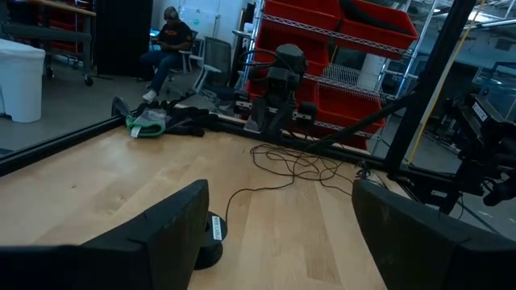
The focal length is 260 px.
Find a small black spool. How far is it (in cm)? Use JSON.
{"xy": [210, 252], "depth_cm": 29.1}
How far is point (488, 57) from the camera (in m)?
4.162
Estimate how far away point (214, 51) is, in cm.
342.5
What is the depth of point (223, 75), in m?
3.410
